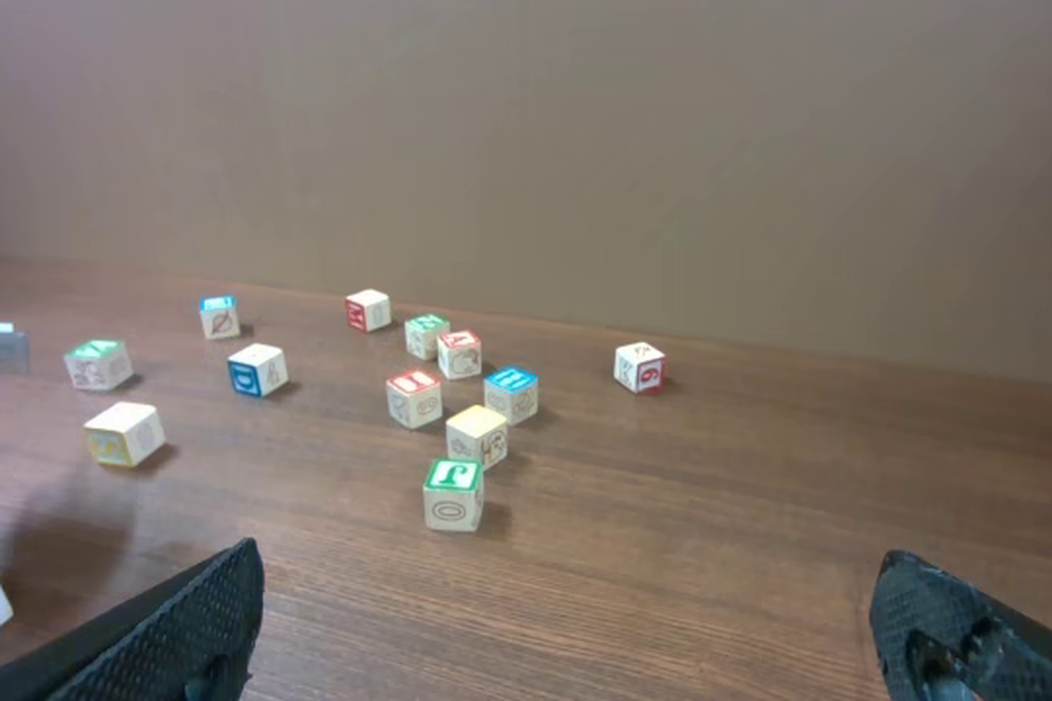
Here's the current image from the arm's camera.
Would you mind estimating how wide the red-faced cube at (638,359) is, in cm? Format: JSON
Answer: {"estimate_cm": 4.2}
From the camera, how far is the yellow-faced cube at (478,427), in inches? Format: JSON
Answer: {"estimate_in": 16.3}
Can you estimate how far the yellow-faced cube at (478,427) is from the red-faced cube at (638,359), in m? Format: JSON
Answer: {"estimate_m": 0.160}
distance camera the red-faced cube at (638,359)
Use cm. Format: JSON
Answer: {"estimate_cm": 51.7}
